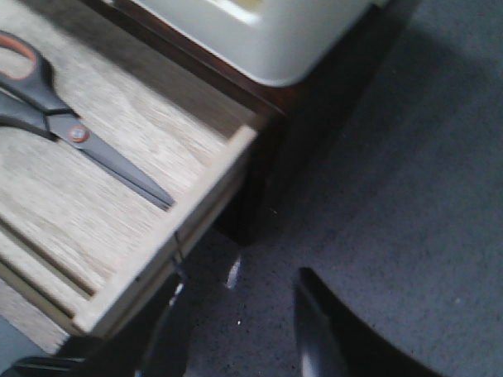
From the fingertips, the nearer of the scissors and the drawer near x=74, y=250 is the drawer.
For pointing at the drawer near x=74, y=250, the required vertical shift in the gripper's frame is down.
